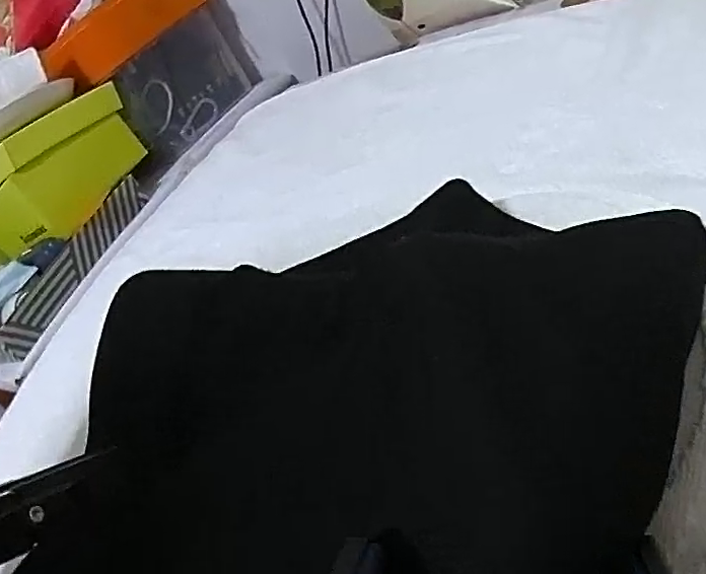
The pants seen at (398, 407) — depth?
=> 5.9 inches
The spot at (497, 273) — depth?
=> 6.0 inches
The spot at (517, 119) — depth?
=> 10.9 inches
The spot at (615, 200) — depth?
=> 7.7 inches
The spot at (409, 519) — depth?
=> 5.0 inches
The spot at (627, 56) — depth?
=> 10.8 inches
